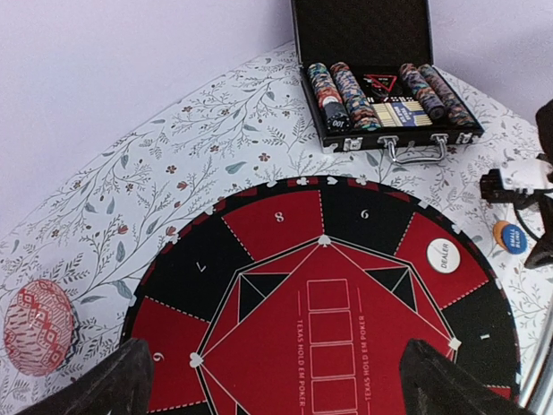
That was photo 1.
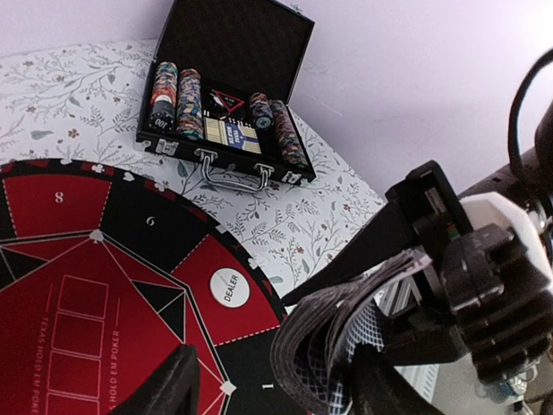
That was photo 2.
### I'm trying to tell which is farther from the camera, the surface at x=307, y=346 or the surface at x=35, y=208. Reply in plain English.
Farther: the surface at x=35, y=208

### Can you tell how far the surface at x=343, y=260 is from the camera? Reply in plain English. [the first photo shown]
Depth: 349 millimetres.

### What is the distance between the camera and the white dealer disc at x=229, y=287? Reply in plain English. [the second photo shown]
It's 333 millimetres away.

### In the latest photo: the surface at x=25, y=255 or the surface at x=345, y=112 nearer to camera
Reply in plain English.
It looks like the surface at x=25, y=255 is nearer.

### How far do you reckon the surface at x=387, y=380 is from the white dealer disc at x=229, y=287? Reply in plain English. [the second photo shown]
Best guess: 282 millimetres.

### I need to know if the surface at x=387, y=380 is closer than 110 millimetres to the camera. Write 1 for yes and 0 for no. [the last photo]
1

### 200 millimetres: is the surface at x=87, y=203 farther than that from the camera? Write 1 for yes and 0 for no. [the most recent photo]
1

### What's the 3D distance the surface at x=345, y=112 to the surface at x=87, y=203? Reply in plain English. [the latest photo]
597 millimetres

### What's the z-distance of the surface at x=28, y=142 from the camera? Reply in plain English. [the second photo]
I'd estimate 284 millimetres.

